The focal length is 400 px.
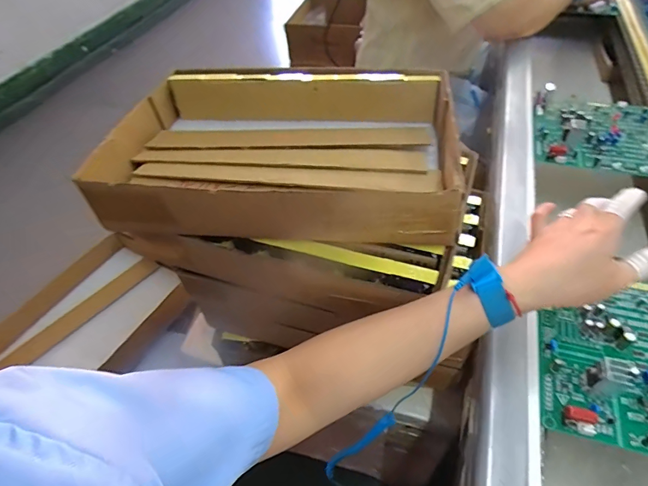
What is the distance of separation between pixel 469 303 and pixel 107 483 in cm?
24.6

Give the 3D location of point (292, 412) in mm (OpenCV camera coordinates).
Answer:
(-24, 133, 316)

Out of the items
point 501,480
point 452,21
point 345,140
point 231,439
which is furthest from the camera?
point 452,21

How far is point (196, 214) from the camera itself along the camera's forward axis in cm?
38.4

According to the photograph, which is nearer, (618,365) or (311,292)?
(618,365)

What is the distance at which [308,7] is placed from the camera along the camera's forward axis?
77.31 inches

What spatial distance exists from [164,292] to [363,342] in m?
0.709

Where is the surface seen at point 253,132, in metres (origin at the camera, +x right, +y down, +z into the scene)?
(-0.085, -0.134, 0.495)

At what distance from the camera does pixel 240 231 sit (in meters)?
0.409

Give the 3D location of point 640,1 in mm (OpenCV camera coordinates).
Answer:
(728, -557, 867)

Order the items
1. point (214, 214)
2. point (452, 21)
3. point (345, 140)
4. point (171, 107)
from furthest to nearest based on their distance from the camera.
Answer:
1. point (452, 21)
2. point (171, 107)
3. point (345, 140)
4. point (214, 214)

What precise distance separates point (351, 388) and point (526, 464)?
145 mm

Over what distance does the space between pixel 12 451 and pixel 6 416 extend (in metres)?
0.017

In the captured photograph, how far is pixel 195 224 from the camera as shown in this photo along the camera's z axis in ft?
1.321

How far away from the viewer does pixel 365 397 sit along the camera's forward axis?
13.27 inches

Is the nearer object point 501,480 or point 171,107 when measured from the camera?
point 501,480

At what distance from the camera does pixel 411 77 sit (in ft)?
1.610

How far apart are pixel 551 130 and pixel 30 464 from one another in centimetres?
67.7

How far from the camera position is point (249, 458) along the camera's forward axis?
10.58 inches

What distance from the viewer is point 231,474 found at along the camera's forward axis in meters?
0.258

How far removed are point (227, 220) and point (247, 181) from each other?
5.9cm

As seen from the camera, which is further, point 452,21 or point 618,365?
point 452,21

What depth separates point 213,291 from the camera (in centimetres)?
51.0
